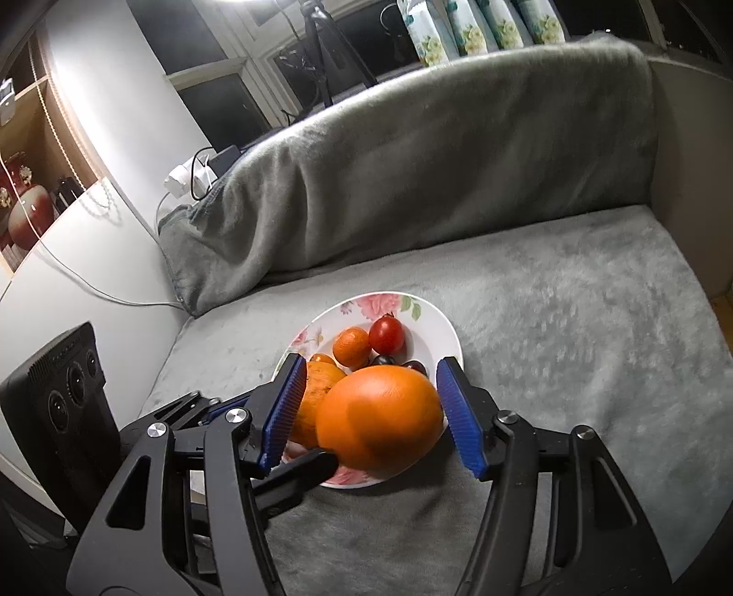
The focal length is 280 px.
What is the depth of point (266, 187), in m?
0.336
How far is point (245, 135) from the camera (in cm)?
86.7
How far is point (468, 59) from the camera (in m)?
0.192
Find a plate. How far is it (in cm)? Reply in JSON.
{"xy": [431, 338], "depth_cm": 22.2}
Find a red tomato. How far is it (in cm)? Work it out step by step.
Location: (385, 333)
Edge pixels: (376, 321), (396, 351)
Size in the image = √((396 − 376)² + (351 − 321)²) = 36 px
Physical size ≈ 3.1 cm
Distance = focal length × physical size / size in the image = 280 × 3.1 / 36 = 24.1 cm
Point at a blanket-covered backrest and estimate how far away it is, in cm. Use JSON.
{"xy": [467, 147], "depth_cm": 24.6}
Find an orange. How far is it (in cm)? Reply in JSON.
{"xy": [380, 419], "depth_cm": 13.0}
